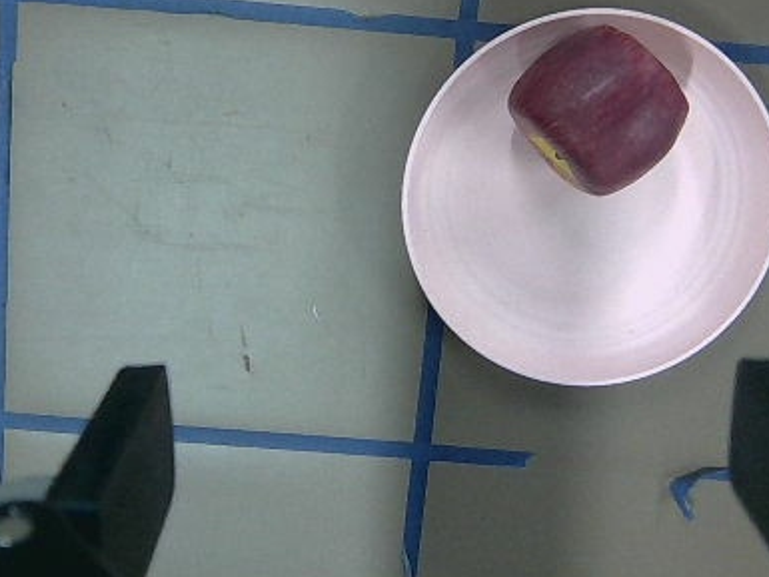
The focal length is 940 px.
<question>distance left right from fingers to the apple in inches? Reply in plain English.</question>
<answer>Estimate: 3.2 inches right.</answer>
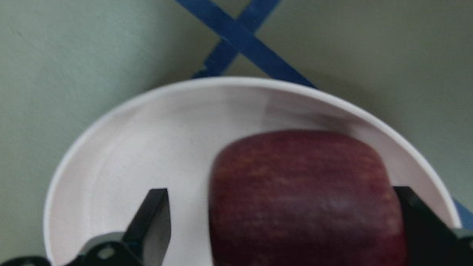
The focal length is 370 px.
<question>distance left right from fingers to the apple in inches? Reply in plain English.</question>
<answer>Estimate: 0.2 inches right.</answer>
